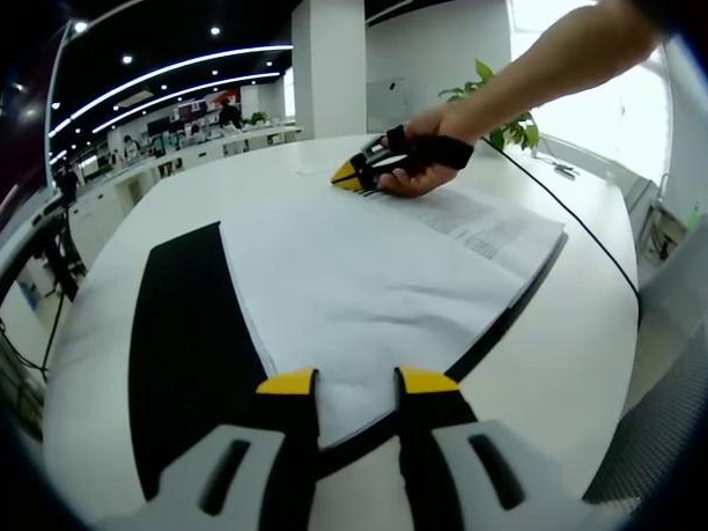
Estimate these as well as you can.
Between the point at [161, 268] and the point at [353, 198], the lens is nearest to the point at [161, 268].
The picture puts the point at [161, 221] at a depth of 0.331 m.
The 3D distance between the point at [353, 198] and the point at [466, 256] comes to 0.171 m.
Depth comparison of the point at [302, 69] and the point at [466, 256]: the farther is the point at [302, 69].
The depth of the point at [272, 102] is 5.530 m.
